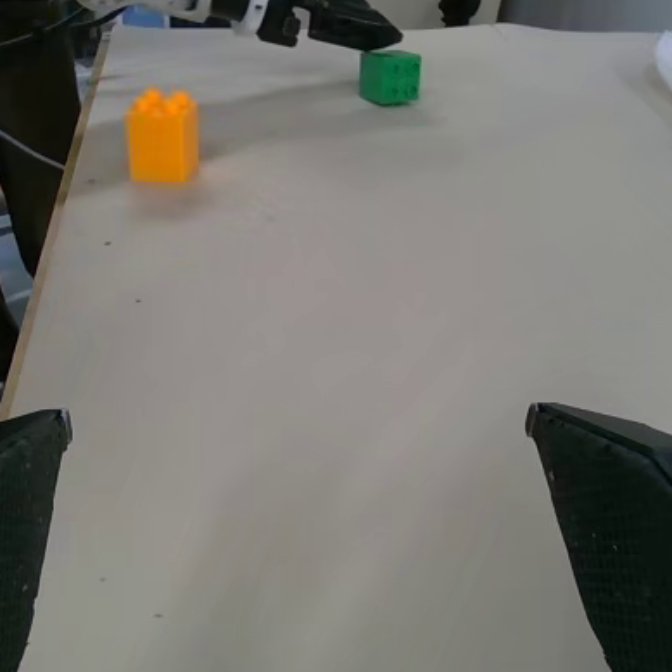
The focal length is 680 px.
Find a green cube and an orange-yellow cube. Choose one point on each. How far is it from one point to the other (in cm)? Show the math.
Green cube: at (391, 73), depth ≈ 47.5 cm
Orange-yellow cube: at (164, 154), depth ≈ 36.9 cm
Offset in the image plane ≈ 16.9 cm
Depth offset = 47.5 - 36.9 = 10.6 cm
Straight-line distance = sqrt(offset in the image plane^2 + depth offset^2) = sqrt(16.9^2 + 10.6^2) = 19.9 cm
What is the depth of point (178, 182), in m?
0.378
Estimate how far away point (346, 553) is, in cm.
18.5
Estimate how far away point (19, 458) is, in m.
0.083
